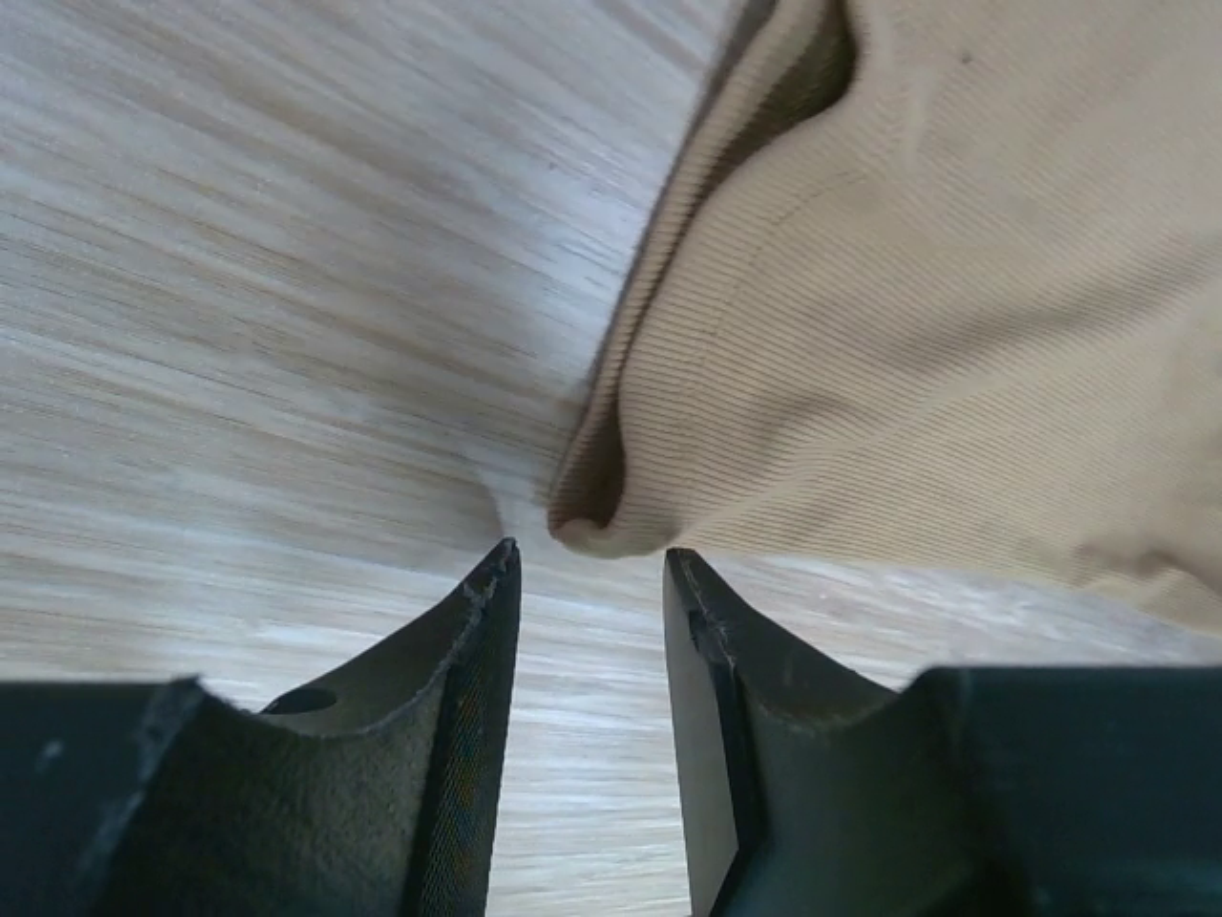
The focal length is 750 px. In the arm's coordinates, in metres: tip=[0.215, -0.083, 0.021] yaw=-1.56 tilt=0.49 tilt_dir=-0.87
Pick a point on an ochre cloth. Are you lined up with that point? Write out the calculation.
Ochre cloth: at (919, 329)
Going straight down, the gripper lands at: (584, 536)
Offset right in the picture ≈ 0.080 m
Offset up in the picture ≈ 0.032 m
Picture right, in the arm's axes = (cos(yaw), sin(yaw)) = (cos(-1.56), sin(-1.56)) = (0.011, -1.000)
Picture up, in the arm's axes = (-sin(yaw), cos(yaw)) = (1.000, 0.011)
Move = offset right × picture right + offset up × picture up = 0.080 × (0.011, -1.000) + 0.032 × (1.000, 0.011) = (0.033, -0.080) m
New position = tip + move = (0.215, -0.083) + (0.033, -0.080) = (0.248, -0.163) m
Length of the move = √(0.033² + (-0.080)²) = 0.087 m
Lined up (within 0.02 m)? 0.087 ≥ 0.02, so no
